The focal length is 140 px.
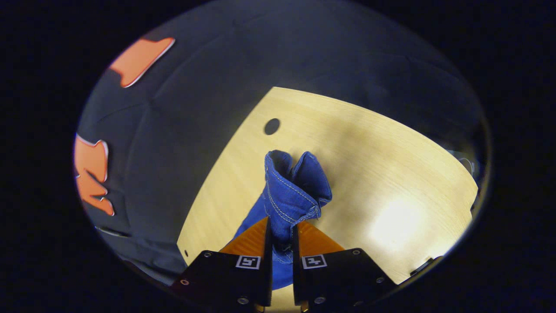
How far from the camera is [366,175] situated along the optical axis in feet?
0.663

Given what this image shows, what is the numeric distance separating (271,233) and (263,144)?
0.293 m

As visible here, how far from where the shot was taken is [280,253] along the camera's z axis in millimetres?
103

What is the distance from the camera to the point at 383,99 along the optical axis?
44.7 centimetres

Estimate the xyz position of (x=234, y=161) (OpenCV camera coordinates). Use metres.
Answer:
(-0.138, 0.016, 0.422)

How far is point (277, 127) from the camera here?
0.372 meters

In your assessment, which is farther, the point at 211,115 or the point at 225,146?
the point at 225,146

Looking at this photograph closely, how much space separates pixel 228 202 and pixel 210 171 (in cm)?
18.6

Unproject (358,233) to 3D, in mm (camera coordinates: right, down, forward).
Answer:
(132, 141, 167)

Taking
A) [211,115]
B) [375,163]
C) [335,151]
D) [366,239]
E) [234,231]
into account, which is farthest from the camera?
[211,115]

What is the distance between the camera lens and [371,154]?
8.26 inches

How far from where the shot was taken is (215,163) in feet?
1.585

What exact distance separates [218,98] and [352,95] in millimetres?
532

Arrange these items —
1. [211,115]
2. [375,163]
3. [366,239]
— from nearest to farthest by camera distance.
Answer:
[366,239], [375,163], [211,115]

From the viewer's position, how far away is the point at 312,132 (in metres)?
0.301

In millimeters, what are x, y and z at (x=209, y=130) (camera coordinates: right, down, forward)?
(-214, -93, 391)

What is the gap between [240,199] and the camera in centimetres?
34.6

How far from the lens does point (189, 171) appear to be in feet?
1.359

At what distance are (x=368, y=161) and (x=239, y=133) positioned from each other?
405 mm

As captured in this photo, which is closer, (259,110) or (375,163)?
(375,163)

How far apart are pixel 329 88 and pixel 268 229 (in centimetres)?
60.2

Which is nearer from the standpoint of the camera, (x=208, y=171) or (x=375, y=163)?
(x=375, y=163)

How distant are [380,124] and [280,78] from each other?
392 millimetres
